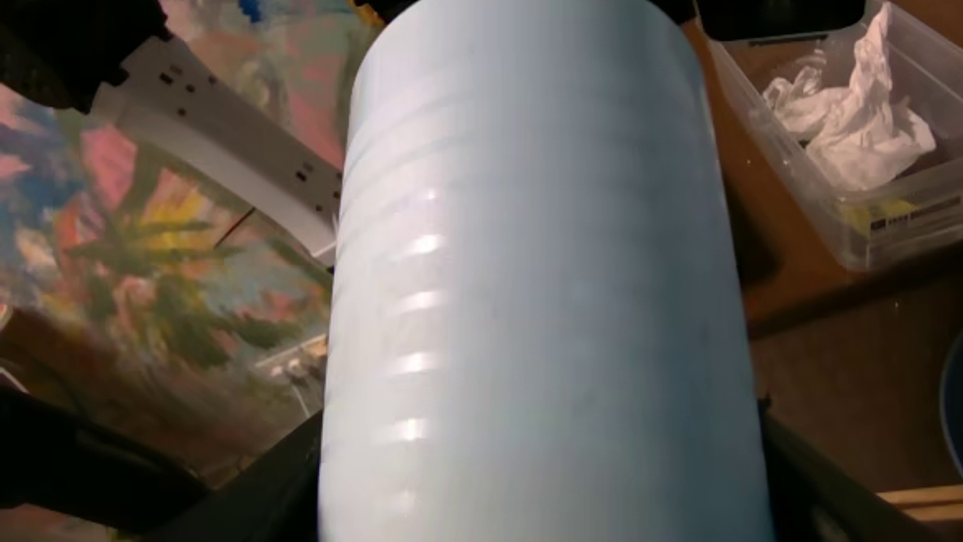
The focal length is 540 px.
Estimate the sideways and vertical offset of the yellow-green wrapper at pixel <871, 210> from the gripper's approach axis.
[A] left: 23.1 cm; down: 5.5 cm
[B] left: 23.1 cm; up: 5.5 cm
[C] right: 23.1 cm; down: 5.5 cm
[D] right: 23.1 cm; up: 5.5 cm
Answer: C
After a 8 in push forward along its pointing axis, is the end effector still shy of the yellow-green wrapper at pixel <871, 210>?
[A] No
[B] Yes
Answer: B
